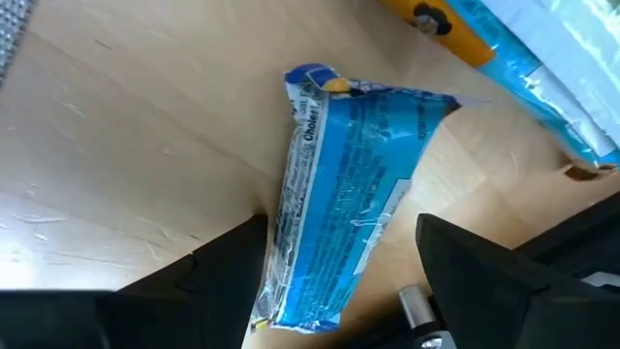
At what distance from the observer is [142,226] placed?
0.328 feet

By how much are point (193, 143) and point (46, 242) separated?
0.060 m

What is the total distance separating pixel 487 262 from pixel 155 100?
88 mm

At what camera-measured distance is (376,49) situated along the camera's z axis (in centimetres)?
7.9

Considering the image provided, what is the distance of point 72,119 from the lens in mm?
77

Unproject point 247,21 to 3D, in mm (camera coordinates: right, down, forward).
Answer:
(-15, -35, 70)

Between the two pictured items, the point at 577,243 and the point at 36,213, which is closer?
the point at 36,213

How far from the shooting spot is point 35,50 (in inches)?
2.64

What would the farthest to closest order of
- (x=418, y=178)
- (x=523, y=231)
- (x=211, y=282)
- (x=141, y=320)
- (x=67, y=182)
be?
1. (x=523, y=231)
2. (x=418, y=178)
3. (x=67, y=182)
4. (x=211, y=282)
5. (x=141, y=320)

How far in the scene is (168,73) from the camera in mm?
74

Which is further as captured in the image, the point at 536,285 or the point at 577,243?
the point at 577,243

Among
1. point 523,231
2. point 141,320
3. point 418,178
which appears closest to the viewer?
point 141,320

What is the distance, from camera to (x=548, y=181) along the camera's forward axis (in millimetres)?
117

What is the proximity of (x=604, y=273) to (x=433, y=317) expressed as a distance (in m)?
0.076

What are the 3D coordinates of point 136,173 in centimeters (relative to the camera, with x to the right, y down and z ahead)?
(-5.0, -0.1, 8.8)

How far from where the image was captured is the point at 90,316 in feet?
0.118

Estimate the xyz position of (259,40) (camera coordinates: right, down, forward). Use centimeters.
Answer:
(-1.3, -3.2, 7.3)

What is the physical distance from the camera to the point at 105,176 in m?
0.087

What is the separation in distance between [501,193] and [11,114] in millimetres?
151

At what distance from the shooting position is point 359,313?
15.6 centimetres

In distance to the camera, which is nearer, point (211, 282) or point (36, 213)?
point (211, 282)

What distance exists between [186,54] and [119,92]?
0.019 m

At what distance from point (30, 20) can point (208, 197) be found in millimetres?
57
